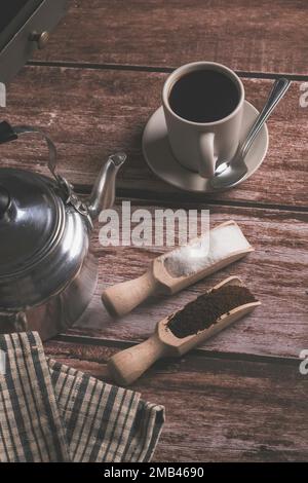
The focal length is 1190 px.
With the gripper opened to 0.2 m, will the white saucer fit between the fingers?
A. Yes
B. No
A. Yes

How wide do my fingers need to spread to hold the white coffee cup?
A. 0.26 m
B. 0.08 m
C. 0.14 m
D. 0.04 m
B. 0.08 m

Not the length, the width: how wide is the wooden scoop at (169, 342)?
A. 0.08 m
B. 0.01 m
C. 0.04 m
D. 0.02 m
C. 0.04 m

